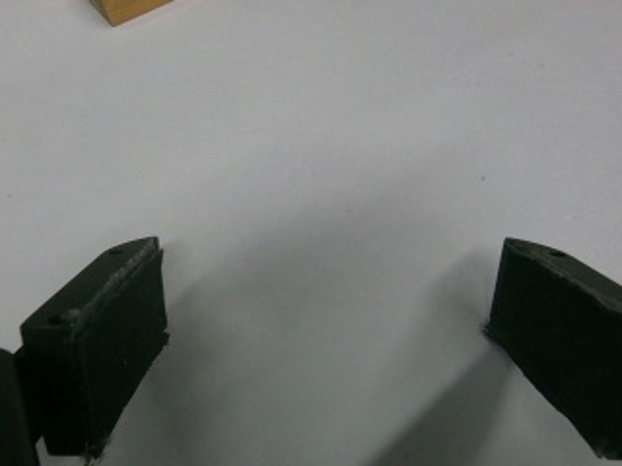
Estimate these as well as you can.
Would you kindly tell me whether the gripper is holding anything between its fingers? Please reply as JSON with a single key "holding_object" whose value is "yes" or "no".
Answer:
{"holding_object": "no"}
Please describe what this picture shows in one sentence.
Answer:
The picture shows two black gripper fingers held open over a mostly bare, pale surface, with the corner of a tan object just visible at the top left.
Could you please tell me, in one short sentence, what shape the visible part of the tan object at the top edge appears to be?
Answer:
The visible part looks like the corner of a box-shaped block.
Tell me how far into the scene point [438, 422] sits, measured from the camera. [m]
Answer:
0.121 m
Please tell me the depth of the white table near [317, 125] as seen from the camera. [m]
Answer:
0.168 m
